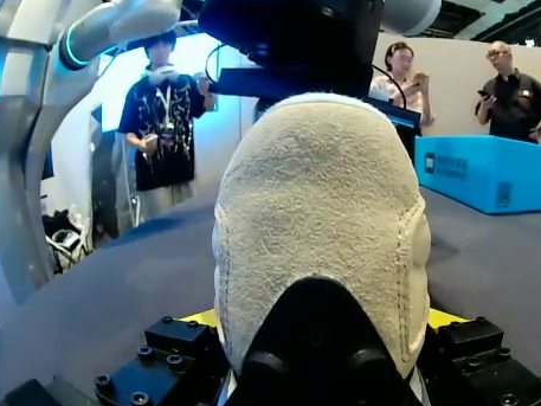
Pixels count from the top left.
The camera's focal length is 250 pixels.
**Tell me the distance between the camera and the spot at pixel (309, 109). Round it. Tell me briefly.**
Looks like 7 centimetres.

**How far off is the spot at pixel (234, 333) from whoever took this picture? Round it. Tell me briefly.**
Depth: 7 centimetres.

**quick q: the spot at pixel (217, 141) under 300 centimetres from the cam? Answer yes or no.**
yes

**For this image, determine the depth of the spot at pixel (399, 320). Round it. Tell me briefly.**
Estimated at 6 centimetres.

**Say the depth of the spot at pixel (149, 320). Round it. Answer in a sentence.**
The camera is 16 centimetres from the spot at pixel (149, 320).

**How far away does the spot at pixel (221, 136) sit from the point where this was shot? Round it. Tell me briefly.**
209 centimetres.

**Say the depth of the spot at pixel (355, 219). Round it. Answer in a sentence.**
That's 6 centimetres.

